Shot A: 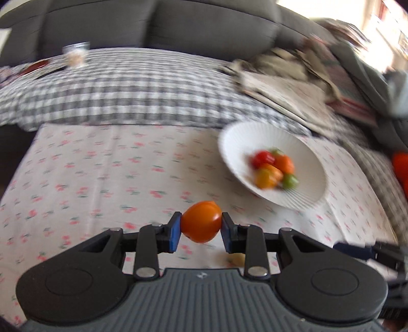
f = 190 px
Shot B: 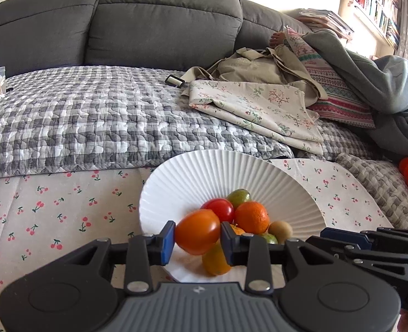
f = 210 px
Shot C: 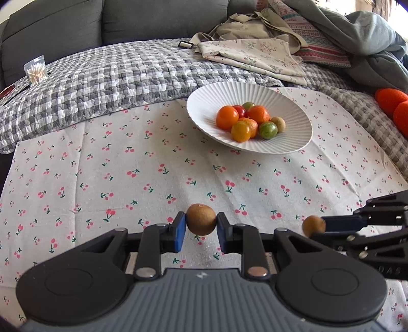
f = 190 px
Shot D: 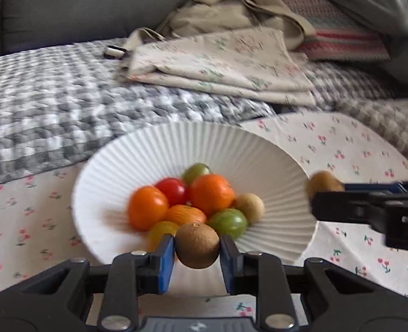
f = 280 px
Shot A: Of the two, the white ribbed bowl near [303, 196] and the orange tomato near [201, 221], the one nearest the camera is the orange tomato.
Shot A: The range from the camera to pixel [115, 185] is 25.9 cm.
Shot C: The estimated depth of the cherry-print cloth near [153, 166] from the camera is 25.7 cm.
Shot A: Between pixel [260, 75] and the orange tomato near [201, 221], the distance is 60.6 cm.
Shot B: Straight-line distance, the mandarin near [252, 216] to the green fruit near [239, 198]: 3.8 cm.
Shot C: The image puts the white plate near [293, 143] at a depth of 26.3 cm.
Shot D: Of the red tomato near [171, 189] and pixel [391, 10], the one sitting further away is pixel [391, 10].
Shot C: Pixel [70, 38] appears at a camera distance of 51.8 cm.
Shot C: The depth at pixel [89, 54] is 51.9 cm.
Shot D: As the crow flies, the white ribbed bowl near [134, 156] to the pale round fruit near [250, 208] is 13.2 cm.
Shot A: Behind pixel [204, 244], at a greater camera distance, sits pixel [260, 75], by 34.7 cm.
